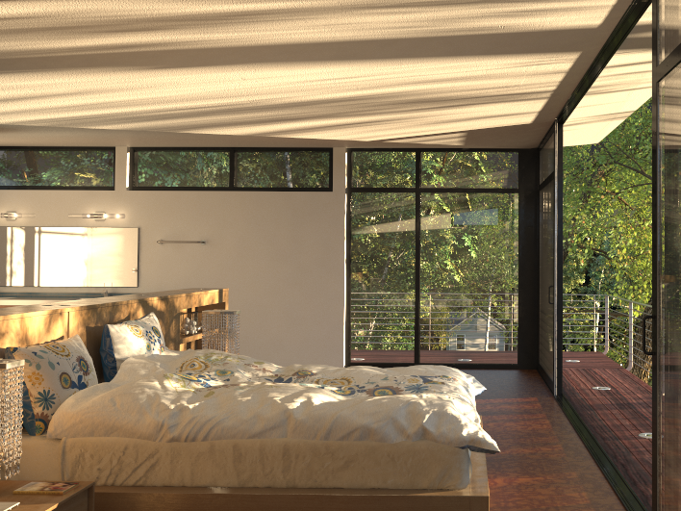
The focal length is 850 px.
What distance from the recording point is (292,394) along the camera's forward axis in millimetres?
3964

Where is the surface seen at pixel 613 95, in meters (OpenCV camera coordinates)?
(2.19, -1.29, 6.62)

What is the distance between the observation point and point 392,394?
415 cm

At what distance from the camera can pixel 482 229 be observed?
9464 millimetres

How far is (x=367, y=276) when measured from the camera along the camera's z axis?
9.66 meters

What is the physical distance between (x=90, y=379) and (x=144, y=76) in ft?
4.85

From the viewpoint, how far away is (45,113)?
4.80 m

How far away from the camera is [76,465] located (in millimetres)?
3770

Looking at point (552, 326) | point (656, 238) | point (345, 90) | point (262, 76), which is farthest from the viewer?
point (552, 326)

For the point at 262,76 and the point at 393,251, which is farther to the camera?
the point at 393,251

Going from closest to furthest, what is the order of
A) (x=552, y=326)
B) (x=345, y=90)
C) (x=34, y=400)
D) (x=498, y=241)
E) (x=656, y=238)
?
(x=656, y=238) < (x=34, y=400) < (x=345, y=90) < (x=552, y=326) < (x=498, y=241)

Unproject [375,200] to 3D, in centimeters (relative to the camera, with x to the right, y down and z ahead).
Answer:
(40, -62, 964)

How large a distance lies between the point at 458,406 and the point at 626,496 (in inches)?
45.7

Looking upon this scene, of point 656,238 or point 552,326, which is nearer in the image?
point 656,238

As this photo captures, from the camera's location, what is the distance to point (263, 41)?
391 centimetres

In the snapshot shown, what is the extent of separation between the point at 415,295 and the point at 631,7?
5.84 meters

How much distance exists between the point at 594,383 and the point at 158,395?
5.46 m

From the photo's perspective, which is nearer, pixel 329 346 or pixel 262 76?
pixel 262 76

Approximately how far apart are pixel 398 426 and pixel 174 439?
37.1 inches

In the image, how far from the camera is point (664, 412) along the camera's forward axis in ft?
10.9

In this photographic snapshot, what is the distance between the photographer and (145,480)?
3729 millimetres

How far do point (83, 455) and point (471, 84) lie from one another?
3193 mm

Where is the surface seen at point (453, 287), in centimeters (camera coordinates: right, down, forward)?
(127, 36, 951)
